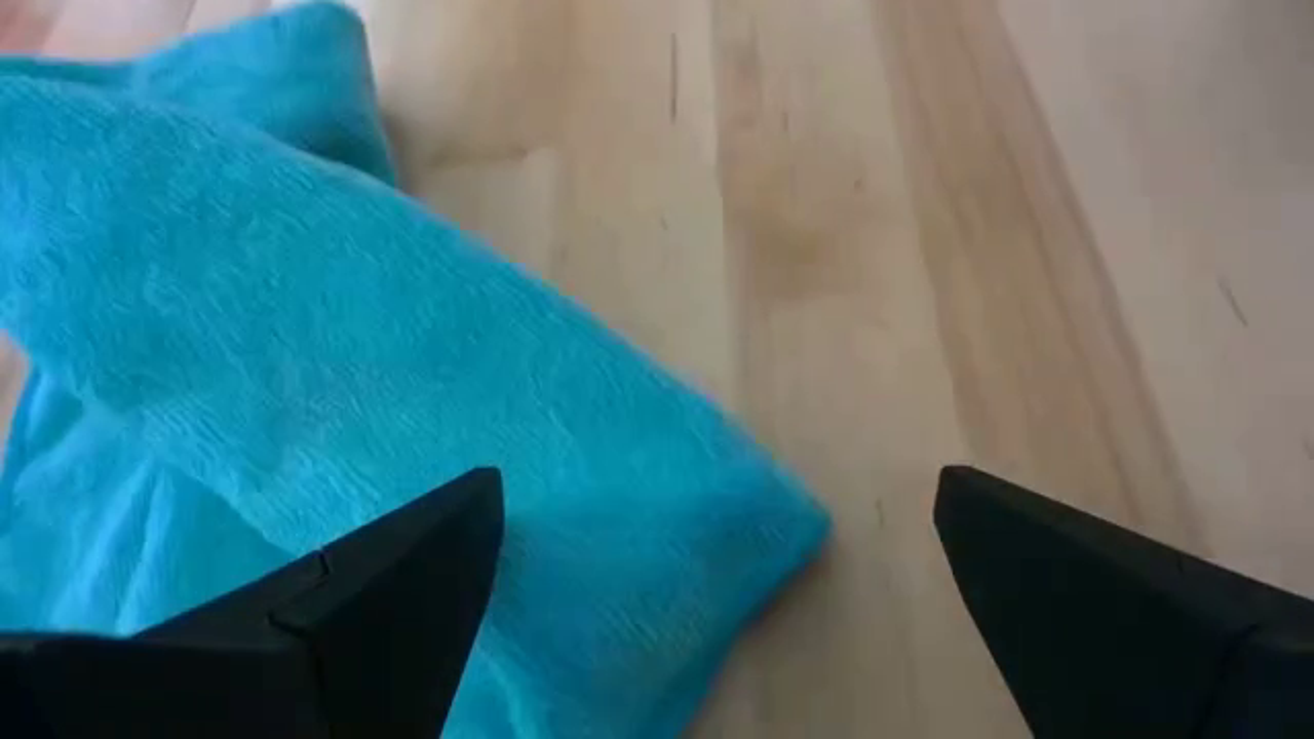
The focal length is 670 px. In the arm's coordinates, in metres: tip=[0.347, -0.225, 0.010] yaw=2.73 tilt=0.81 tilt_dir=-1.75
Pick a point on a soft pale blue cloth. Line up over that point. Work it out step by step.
Soft pale blue cloth: at (298, 356)
Where the gripper would land: (730, 501)
Offset right in the picture ≈ -0.080 m
Offset up in the picture ≈ 0.029 m
Picture right, in the arm's axes = (cos(yaw), sin(yaw)) = (cos(2.73), sin(2.73)) = (-0.916, 0.400)
Picture up, in the arm's axes = (-sin(yaw), cos(yaw)) = (-0.400, -0.916)
Move = offset right · picture right + offset up · picture up = -0.080 · (-0.916, 0.400) + 0.029 · (-0.400, -0.916) = (0.062, -0.059) m
Target = tip + move = (0.347, -0.225) + (0.062, -0.059) = (0.409, -0.284) m
Length of the move = √(0.062² + (-0.059)²) = 0.086 m
Lined up already (within 0.02 m)? 0.086 ≥ 0.02, so no
